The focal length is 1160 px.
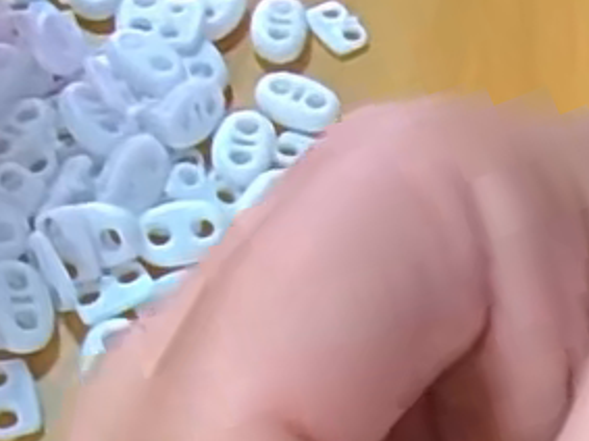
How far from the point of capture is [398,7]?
332 mm

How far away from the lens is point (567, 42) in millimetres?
343

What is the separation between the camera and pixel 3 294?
258 millimetres

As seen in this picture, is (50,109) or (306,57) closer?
(50,109)

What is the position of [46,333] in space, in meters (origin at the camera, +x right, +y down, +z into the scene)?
(-0.054, 0.025, 0.255)

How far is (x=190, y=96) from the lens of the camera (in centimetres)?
29.0

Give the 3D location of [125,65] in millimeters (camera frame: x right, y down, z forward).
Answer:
(-43, -39, 295)

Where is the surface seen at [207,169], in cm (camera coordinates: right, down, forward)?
(-2.1, -1.2, 28.4)

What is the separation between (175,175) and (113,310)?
3.9 cm

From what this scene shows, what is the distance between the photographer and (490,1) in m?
0.343

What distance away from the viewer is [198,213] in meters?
0.274

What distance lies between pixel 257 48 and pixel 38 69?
0.194 feet

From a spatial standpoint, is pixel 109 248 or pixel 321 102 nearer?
pixel 109 248

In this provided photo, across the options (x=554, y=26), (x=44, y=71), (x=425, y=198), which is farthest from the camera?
(x=554, y=26)

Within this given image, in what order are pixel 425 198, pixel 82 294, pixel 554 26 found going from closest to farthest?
1. pixel 425 198
2. pixel 82 294
3. pixel 554 26

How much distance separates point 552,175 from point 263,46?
7.85 inches

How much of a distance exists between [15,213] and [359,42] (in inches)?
4.23

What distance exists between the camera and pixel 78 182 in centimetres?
27.5

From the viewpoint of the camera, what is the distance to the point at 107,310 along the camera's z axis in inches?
10.30

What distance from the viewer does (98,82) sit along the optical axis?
29.1cm

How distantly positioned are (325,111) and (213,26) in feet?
0.138

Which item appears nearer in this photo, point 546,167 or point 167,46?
point 546,167

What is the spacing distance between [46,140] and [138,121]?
0.022 meters
